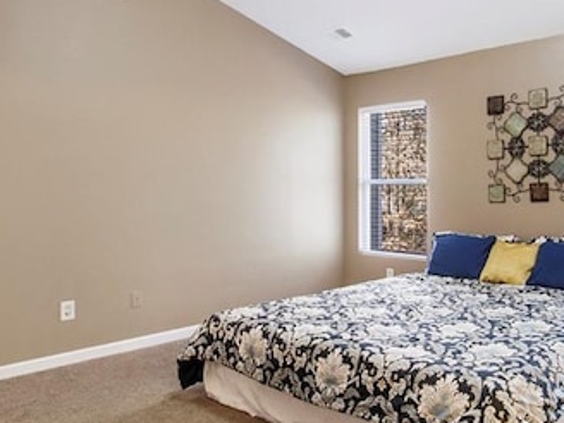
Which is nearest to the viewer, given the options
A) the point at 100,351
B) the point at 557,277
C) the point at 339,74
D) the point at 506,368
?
the point at 506,368

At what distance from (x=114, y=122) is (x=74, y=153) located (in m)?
0.35

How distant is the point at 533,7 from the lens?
3.59 metres

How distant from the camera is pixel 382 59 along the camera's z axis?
16.4 feet

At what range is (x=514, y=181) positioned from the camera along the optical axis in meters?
4.17

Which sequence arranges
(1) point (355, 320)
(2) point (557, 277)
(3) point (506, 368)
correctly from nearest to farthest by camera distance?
1. (3) point (506, 368)
2. (1) point (355, 320)
3. (2) point (557, 277)

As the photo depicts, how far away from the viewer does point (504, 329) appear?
2579 mm

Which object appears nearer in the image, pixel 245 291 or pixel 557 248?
pixel 557 248

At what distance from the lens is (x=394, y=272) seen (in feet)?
16.8

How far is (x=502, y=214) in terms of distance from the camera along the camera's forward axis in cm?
427

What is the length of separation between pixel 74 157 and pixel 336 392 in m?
2.58

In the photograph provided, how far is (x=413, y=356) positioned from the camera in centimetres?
223

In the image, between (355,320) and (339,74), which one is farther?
(339,74)

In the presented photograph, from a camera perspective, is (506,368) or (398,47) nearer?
(506,368)

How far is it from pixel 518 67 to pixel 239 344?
120 inches

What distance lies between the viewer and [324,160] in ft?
17.7

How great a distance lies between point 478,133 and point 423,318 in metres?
2.20

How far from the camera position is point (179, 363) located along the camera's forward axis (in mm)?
3276

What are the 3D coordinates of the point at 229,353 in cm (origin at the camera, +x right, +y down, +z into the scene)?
(-25, 74, 297)

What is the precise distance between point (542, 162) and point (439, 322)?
1.95 m

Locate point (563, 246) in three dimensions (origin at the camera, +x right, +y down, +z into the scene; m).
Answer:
(1.96, 0.25, 3.54)

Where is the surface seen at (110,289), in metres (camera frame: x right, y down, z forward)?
(-1.18, 0.55, 4.19)

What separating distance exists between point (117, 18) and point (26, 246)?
1.69m
